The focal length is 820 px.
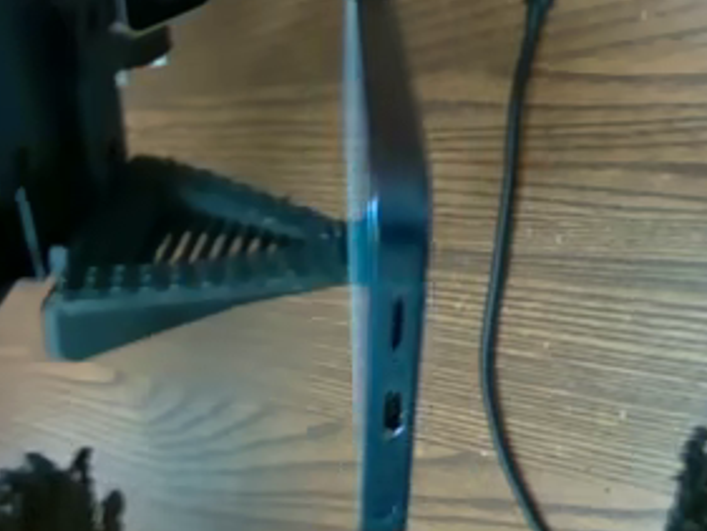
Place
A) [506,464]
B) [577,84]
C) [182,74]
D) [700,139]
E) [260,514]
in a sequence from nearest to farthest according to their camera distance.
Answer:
[700,139], [577,84], [506,464], [182,74], [260,514]

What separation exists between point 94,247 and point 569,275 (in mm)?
181

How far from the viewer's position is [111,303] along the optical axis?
0.195m

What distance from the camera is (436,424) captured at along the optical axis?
0.369 meters

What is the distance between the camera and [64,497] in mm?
89

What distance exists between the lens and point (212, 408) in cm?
47.3

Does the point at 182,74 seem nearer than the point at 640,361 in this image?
No

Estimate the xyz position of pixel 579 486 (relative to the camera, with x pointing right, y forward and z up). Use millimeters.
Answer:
(91, 330, -88)

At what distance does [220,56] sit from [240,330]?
144mm

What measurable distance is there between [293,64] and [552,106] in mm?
134

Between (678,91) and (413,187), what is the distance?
19.6 cm

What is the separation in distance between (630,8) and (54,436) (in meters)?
0.492

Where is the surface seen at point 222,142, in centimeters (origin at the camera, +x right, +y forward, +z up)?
(-6.7, 42.4, 6.4)

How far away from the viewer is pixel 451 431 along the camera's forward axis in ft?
1.197

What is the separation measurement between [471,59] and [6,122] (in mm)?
199

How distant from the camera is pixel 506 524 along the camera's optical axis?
356mm

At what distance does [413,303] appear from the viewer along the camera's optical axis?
4.55 inches

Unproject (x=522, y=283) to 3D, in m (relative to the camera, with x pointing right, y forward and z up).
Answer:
(0.068, 0.327, -0.007)

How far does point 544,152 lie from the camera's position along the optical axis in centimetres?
30.8

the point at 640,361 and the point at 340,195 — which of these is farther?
the point at 340,195

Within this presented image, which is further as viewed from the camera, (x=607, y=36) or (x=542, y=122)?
(x=542, y=122)

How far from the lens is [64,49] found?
7.78 inches

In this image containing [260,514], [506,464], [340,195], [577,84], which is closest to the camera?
[577,84]
